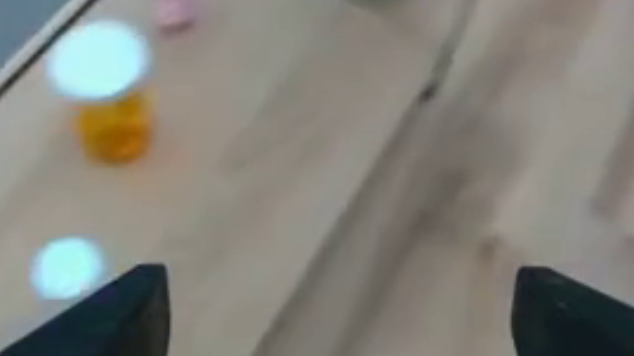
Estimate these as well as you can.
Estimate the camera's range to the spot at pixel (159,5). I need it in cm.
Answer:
43.5 centimeters
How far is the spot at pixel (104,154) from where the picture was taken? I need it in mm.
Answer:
395 millimeters
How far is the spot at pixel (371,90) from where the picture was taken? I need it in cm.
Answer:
44.3 centimeters
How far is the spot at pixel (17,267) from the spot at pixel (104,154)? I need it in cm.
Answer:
7.2 centimeters
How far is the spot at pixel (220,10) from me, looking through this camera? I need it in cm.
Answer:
46.0 centimeters
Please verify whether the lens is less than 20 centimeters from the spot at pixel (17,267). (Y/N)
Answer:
N
